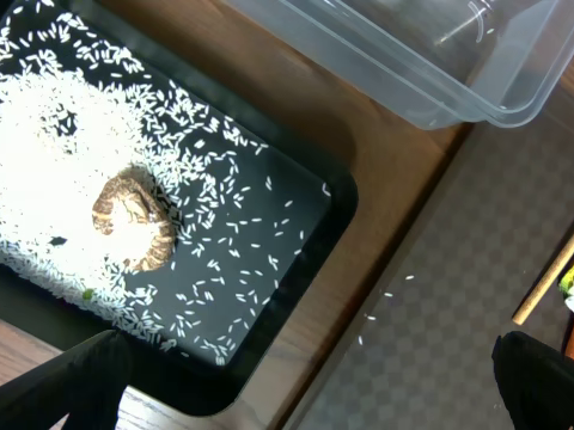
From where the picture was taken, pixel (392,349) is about 295 mm away.
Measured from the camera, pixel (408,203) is 293 mm away.
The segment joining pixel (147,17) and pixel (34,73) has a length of 83 mm.
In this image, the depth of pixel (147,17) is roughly 272 mm.
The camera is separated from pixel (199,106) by 274 mm.
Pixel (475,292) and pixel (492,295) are 15 mm apart.
